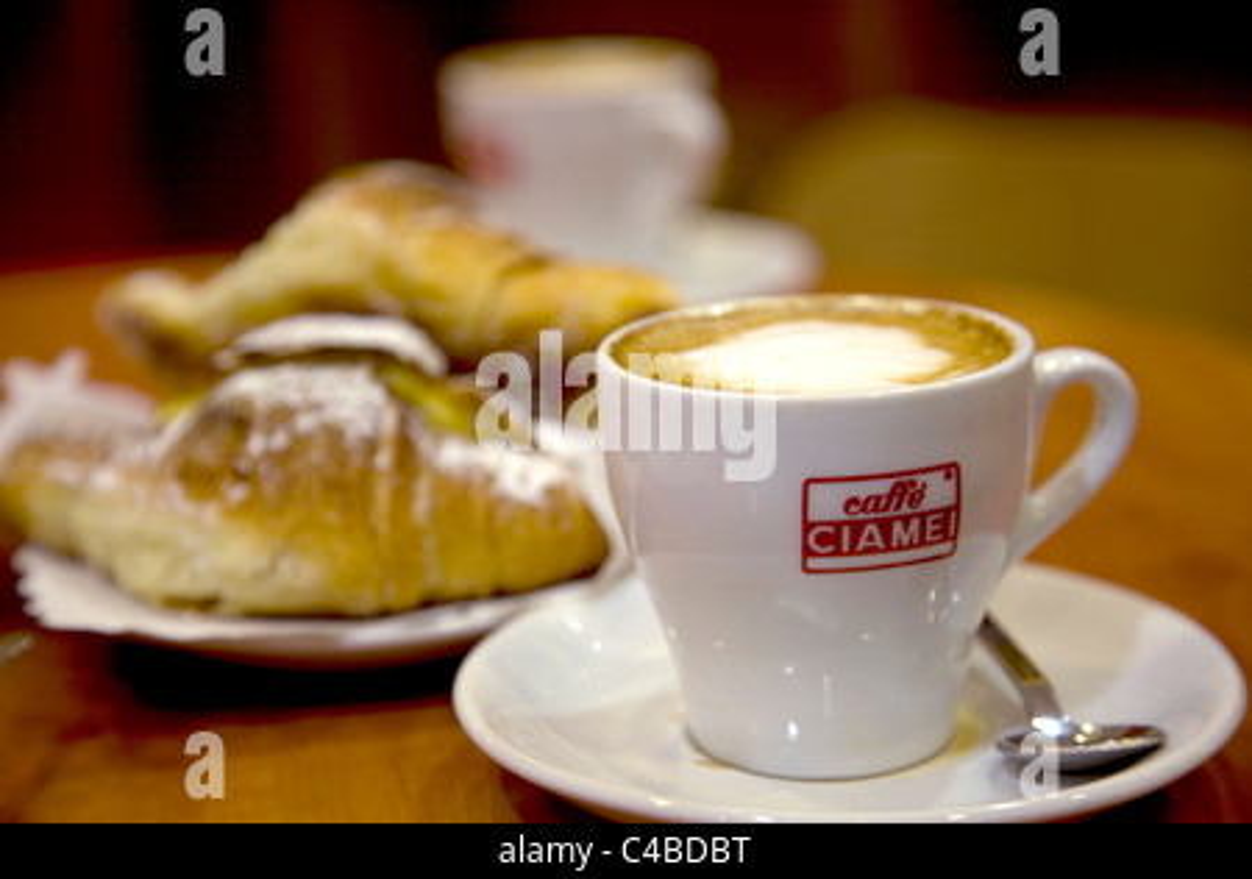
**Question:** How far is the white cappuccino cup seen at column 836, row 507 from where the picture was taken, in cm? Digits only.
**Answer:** 45.0

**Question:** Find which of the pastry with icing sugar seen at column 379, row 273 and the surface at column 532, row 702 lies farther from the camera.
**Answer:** pastry with icing sugar seen at column 379, row 273

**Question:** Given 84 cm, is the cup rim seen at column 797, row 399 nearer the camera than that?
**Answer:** yep

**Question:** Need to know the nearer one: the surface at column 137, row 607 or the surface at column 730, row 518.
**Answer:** surface at column 730, row 518

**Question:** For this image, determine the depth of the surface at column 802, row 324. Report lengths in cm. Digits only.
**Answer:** 50.7

